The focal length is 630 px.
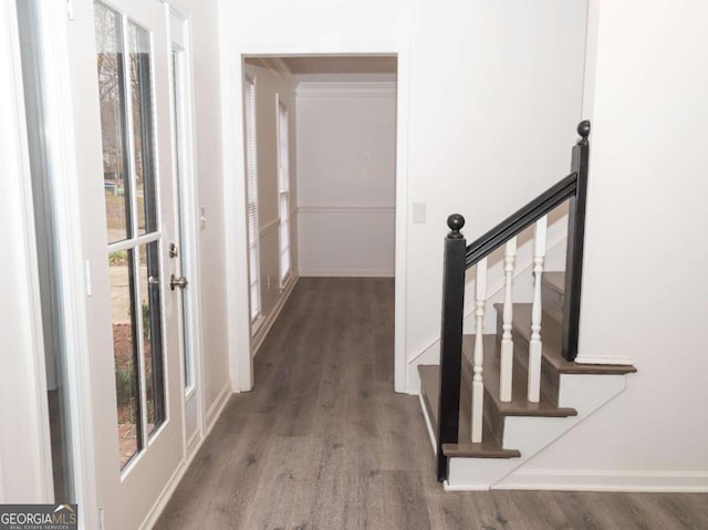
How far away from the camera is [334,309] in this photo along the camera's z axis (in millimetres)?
6141

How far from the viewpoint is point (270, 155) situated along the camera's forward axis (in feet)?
19.2

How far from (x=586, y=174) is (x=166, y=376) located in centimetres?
190

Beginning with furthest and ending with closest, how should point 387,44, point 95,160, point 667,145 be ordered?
point 387,44, point 667,145, point 95,160

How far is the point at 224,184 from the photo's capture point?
3.65 m

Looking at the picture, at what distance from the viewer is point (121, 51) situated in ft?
7.01

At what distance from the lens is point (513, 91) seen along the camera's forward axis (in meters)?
3.60

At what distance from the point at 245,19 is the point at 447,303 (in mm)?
2057

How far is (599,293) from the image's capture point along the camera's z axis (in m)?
2.58

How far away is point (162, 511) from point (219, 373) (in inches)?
45.7

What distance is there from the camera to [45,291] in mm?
1708

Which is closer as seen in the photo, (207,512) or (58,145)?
(58,145)

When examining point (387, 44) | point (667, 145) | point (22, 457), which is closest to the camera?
point (22, 457)

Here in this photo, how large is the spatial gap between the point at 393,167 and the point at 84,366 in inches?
246

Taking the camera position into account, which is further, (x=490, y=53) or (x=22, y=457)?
(x=490, y=53)

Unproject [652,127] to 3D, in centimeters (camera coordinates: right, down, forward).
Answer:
(118, -54, 248)

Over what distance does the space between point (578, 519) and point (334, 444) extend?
1.21 m

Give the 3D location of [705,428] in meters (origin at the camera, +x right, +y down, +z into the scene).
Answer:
(1.50, 0.70, 2.68)

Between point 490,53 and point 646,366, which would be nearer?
point 646,366

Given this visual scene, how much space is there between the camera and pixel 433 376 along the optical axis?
3637mm

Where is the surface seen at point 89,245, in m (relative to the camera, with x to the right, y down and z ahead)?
(-0.79, -0.06, 1.87)

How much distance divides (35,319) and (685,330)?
239cm

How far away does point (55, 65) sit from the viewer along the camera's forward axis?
1689 mm
